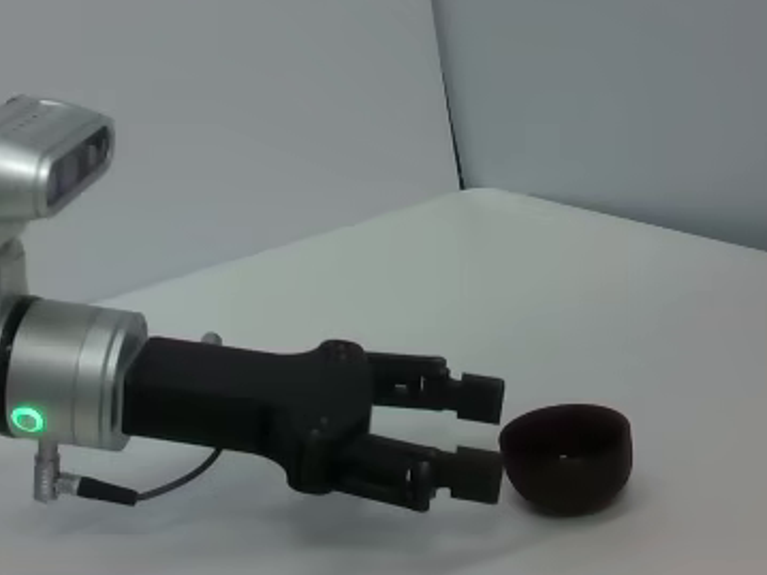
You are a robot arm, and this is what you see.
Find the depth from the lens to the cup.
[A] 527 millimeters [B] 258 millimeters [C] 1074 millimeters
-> A
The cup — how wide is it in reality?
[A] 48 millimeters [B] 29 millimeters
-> A
